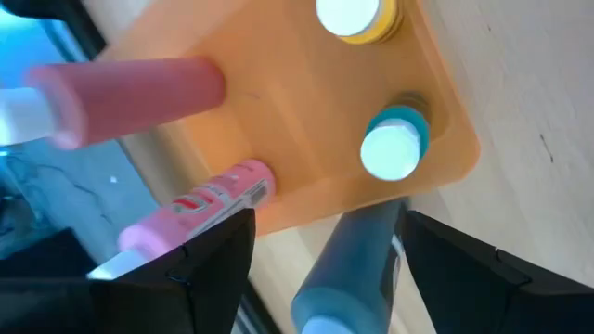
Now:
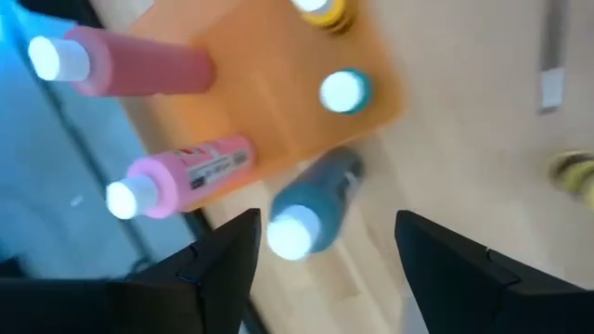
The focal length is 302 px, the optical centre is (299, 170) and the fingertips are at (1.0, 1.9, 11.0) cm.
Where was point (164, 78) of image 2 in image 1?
[159, 105]
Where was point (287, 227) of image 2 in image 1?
out of view
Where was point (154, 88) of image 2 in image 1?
[148, 121]
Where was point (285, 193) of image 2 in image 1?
[308, 294]
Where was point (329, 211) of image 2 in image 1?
[373, 320]
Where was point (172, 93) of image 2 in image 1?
[174, 119]
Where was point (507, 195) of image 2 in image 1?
out of view
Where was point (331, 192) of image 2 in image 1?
[374, 289]
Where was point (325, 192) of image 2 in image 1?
[363, 291]
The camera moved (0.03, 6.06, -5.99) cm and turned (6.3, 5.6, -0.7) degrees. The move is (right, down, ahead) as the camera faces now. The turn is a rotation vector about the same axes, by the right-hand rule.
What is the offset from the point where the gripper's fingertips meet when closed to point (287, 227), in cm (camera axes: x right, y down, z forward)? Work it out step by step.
Match in image 1: out of view, so can't triangulate
Depth ≈ 17.0 cm
Right of the camera = (x - centre x) × depth / focal length = (287 - 299) × 17.0 / 302 = -0.7 cm
Down from the camera = (y - centre y) × depth / focal length = (227 - 170) × 17.0 / 302 = 3.2 cm
Offset = (right, down, depth) - fingertips = (-0.7, 3.2, 17.0) - (1.0, 1.9, 11.0) = (-1.7, 1.3, 6.0) cm
Between the fingers? no
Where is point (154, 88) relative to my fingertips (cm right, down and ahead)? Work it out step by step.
Match in image 1: (148, 121)
Lens distortion: small
Without the rotation = (148, 121) rotated by (-6.3, -5.6, 0.7) degrees = (112, 151)
Parallax in y = 151 - 88 = 63 px
Pixels from centre = 151 - 170 = -19 px
Depth = (focal length × move down - pixels from centre × move ahead) / parallax = (302 × 6.06 - (-19) × (-5.99)) / 63 = (1830.12 - 113.81) / 63 = 1716.31 / 63 = 27.2 cm
Right of the camera ≈ -13.3 cm
Down from the camera ≈ -7.5 cm
Offset = (right, down, depth) - fingertips = (-13.3, -7.5, 27.2) - (1.0, 1.9, 11.0) = (-14.3, -9.4, 16.2) cm
Between the fingers? no
